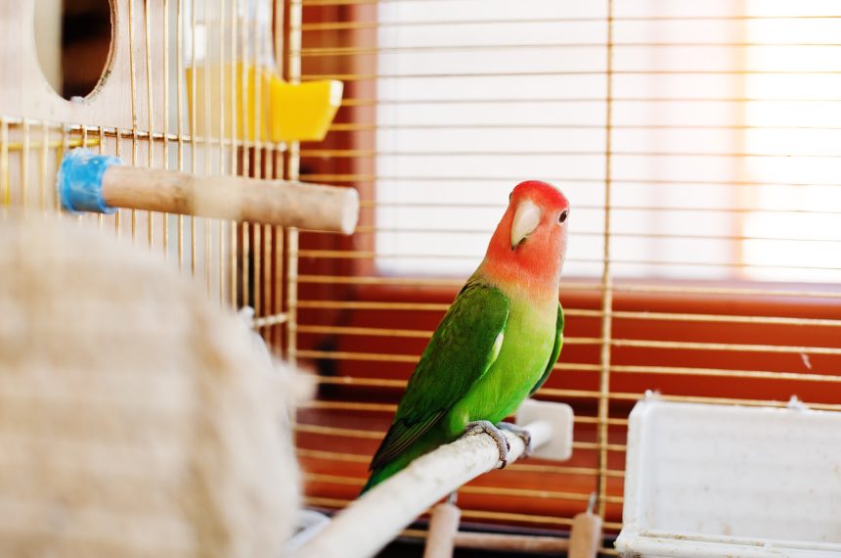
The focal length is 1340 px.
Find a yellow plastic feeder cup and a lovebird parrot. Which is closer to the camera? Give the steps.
Yellow plastic feeder cup: pixel (303, 109), depth ≈ 57.2 cm
Lovebird parrot: pixel (488, 339), depth ≈ 51.5 cm
Compare the depths: 51.5 < 57.2
Closer: lovebird parrot
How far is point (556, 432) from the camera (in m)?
0.572
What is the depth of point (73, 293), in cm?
32.0
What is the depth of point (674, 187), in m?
0.648
